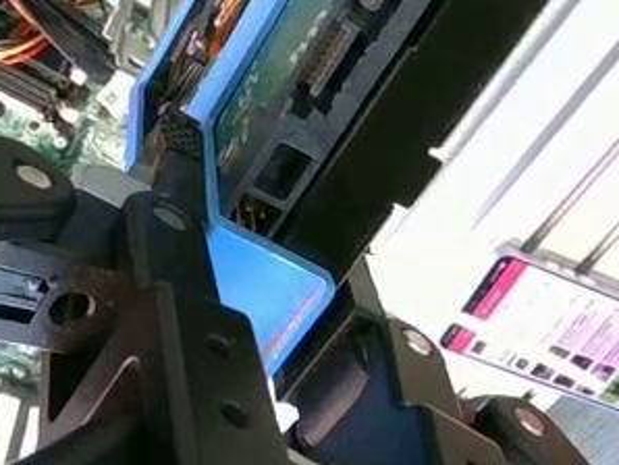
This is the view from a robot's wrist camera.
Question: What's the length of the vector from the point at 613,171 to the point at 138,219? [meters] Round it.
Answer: Estimated: 0.44 meters.

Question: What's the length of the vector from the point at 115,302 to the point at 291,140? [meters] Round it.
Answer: Estimated: 0.04 meters.

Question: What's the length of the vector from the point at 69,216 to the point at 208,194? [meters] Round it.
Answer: Estimated: 0.03 meters.

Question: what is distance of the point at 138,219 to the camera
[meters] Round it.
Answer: About 0.11 meters.

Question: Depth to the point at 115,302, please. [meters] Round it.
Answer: About 0.11 meters from the camera.

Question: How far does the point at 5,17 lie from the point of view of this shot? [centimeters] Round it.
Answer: Approximately 39 centimeters.

